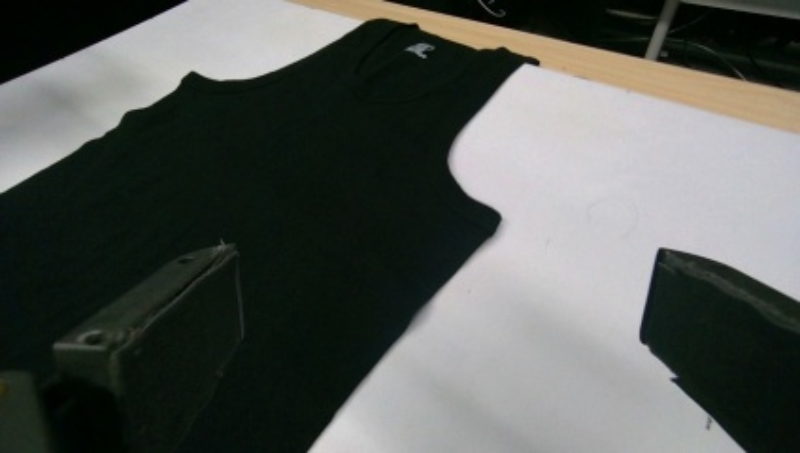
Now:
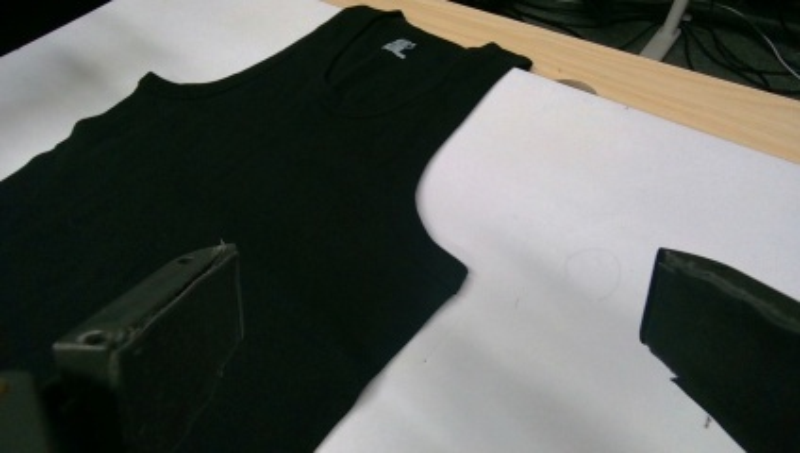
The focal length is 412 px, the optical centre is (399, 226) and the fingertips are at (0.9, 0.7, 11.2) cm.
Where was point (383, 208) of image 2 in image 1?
[420, 172]
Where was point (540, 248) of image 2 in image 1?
[564, 199]
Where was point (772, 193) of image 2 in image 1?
[766, 153]
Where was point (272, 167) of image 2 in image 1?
[313, 143]
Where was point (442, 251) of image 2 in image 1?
[476, 204]
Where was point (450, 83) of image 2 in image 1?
[468, 76]
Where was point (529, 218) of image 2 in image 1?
[551, 176]
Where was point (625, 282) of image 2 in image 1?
[642, 223]
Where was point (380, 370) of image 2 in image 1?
[430, 298]
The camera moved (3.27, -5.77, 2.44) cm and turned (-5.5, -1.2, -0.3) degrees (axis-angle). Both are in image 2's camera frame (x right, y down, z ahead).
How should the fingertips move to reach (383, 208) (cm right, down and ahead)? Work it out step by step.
Same point in image 1: (420, 172)
Lens distortion: small
With the camera's turn undone = (420, 172) rotated by (5.5, 1.2, 0.3) degrees = (430, 131)
Disparity in y = 131 − 208 = -77 px
Pixels from centre = 131 − 226 = -95 px
Depth = (focal length × move down − pixels from centre × move ahead) ÷ disparity = (412 × (-5.77) − (-95) × 2.44) ÷ (-77) = (-2377.24 − (-231.8)) ÷ (-77) = -2145.44 ÷ (-77) = 27.9 cm
Right of the camera = (x − centre x) × depth ÷ focal length = (383 − 399) × 27.9 ÷ 412 = -1.1 cm
Down from the camera = (y − centre y) × depth ÷ focal length = (208 − 226) × 27.9 ÷ 412 = -1.2 cm
From the fingertips = (right, down, depth) − fingertips = (-1.1, -1.2, 27.9) − (0.9, 0.7, 11.2) = (-2.0, -1.9, 16.7) cm
If I closed now, would that point be between the fingertips? no
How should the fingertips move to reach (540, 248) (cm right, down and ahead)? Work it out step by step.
Same point in image 1: (564, 199)
Lens distortion: small
With the camera's turn undone = (564, 199) rotated by (5.5, 1.2, 0.3) degrees = (576, 159)
Disparity in y = 159 − 248 = -89 px
Pixels from centre = 159 − 226 = -67 px
Depth = (focal length × move down − pixels from centre × move ahead) ÷ disparity = (412 × (-5.77) − (-67) × 2.44) ÷ (-89) = (-2377.24 − (-163.48)) ÷ (-89) = -2213.76 ÷ (-89) = 24.9 cm
Right of the camera = (x − centre x) × depth ÷ focal length = (540 − 399) × 24.9 ÷ 412 = 8.5 cm
Down from the camera = (y − centre y) × depth ÷ focal length = (248 − 226) × 24.9 ÷ 412 = 1.3 cm
From the fingertips = (right, down, depth) − fingertips = (8.5, 1.3, 24.9) − (0.9, 0.7, 11.2) = (7.6, 0.6, 13.7) cm
If I closed now, would that point be between the fingertips? no
